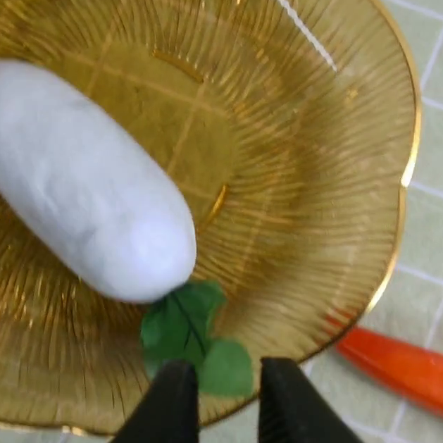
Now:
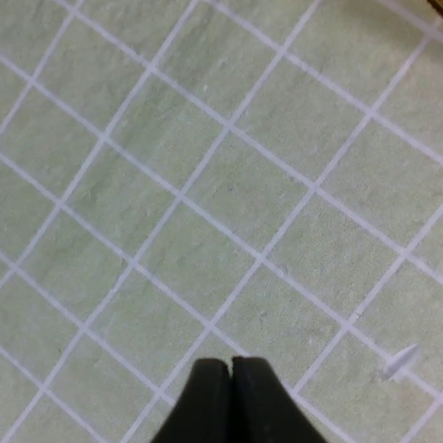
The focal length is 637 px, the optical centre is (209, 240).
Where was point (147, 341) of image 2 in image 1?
out of view
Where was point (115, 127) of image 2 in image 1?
out of view
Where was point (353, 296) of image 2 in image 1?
out of view
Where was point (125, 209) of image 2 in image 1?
out of view
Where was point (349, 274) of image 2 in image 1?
out of view
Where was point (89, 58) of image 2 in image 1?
out of view
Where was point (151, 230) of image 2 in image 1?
out of view
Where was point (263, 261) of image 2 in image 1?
out of view
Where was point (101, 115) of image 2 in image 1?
out of view
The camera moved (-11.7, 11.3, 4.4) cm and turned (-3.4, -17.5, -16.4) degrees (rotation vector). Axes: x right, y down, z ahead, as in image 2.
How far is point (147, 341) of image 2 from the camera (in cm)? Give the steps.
Match in image 1: out of view, so can't triangulate
Depth by eye ≈ 30.4 cm
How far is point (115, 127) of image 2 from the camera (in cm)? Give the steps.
Match in image 1: out of view, so can't triangulate
Depth by eye ≈ 30.6 cm
